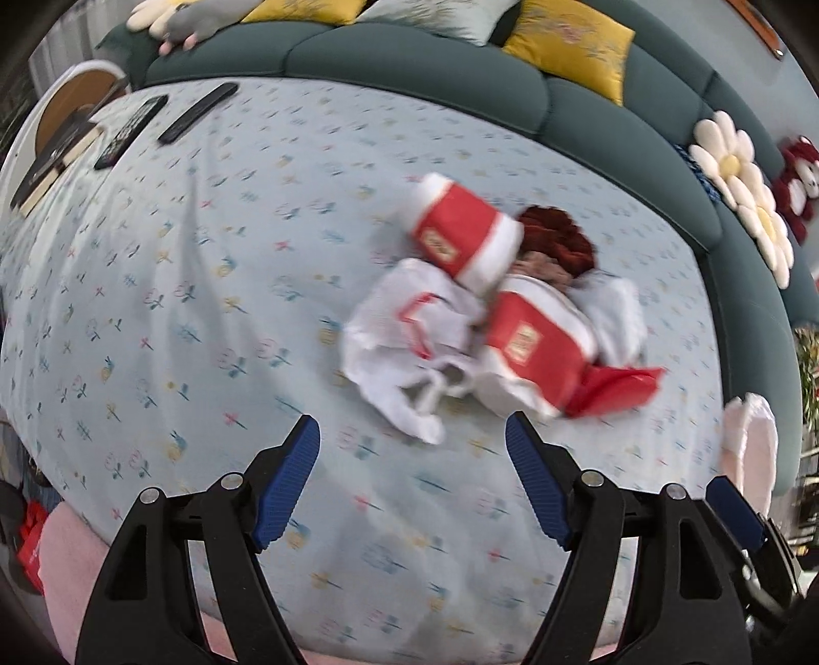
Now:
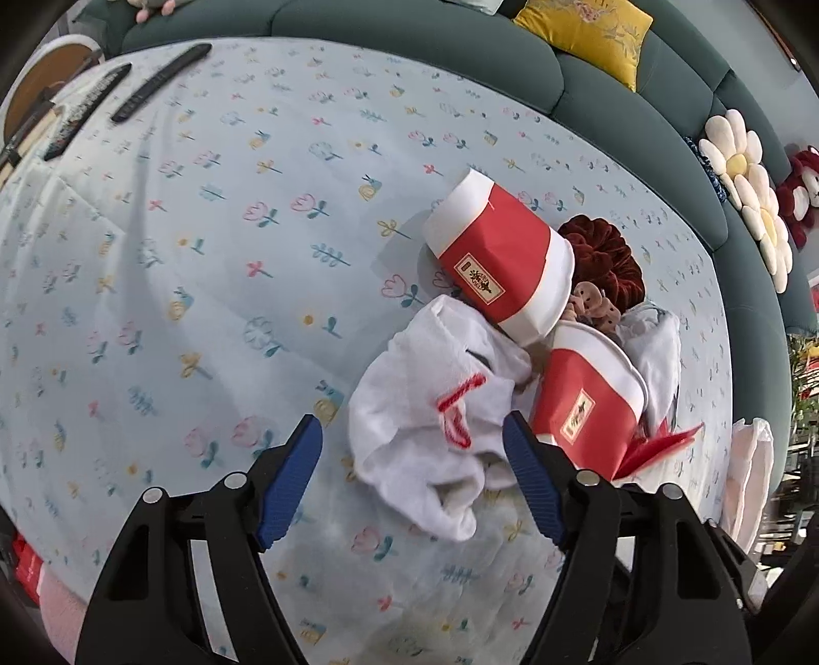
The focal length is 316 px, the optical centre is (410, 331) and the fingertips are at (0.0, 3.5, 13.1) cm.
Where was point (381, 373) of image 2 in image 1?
[367, 308]
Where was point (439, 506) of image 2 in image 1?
[408, 406]
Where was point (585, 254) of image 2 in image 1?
[537, 232]
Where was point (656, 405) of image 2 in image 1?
[612, 350]
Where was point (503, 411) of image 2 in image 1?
[461, 338]
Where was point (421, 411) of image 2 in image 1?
[394, 331]
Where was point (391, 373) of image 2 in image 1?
[374, 308]
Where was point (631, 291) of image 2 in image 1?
[581, 260]
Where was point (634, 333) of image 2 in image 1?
[582, 289]
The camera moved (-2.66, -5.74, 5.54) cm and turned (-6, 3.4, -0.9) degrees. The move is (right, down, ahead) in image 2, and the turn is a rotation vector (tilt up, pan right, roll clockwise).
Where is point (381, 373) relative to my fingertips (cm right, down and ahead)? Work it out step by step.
In image 1: (367, 308)
Lens distortion: small
With the camera's turn undone = (367, 308) rotated by (6, -3.4, 0.9) degrees = (348, 273)
Disparity in y = 273 - 373 = -100 px
Pixels from centre = 273 - 331 = -58 px
Depth = (focal length × move down - pixels from centre × move ahead) / disparity = (316 × (-5.74) - (-58) × 5.54) / (-100) = (-1813.84 - (-321.32)) / (-100) = -1492.52 / (-100) = 14.9 cm
Right of the camera = (x - centre x) × depth / focal length = (381 - 410) × 14.9 / 316 = -1.4 cm
Down from the camera = (y - centre y) × depth / focal length = (373 - 331) × 14.9 / 316 = 2.0 cm
Offset = (right, down, depth) - fingertips = (-1.4, 2.0, 14.9) - (0.0, 3.5, 13.1) = (-1.4, -1.5, 1.8) cm
If I closed now, would that point be between the fingertips? no
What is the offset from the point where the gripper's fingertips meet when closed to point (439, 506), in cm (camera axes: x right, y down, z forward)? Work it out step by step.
In image 1: (408, 406)
Lens distortion: too large to triangulate
Estimated depth ≈ 13.2 cm
Right of the camera ≈ 1.4 cm
Down from the camera ≈ 8.2 cm
Offset = (right, down, depth) - fingertips = (1.4, 8.2, 13.2) - (0.0, 3.5, 13.1) = (1.4, 4.7, 0.1) cm
If I closed now, would that point be between the fingertips? no
